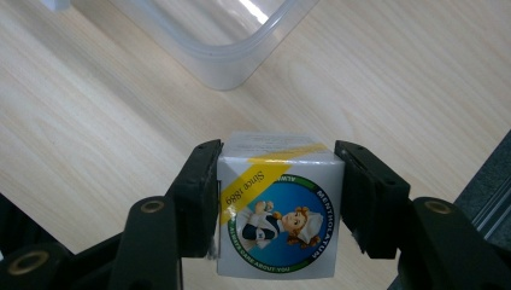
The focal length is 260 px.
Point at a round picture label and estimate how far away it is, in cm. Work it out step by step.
Location: (281, 228)
Opposite edges: (246, 261), (326, 194)
Size in pixels = sqrt((326 - 246)**2 + (261 - 194)**2) = 104 px
Physical size ~ 3.4 cm
Depth = focal length * physical size / size in pixels = 260 * 3.4 / 104 = 8.5 cm
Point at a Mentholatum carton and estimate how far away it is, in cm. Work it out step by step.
Location: (281, 172)
Opposite edges: (221, 205), (339, 205)
Size in pixels = 339 - 221 = 118 px
Physical size ~ 3.8 cm
Depth = focal length * physical size / size in pixels = 260 * 3.8 / 118 = 8.4 cm
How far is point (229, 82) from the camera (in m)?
0.24
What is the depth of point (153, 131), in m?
0.24
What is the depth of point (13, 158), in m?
0.23
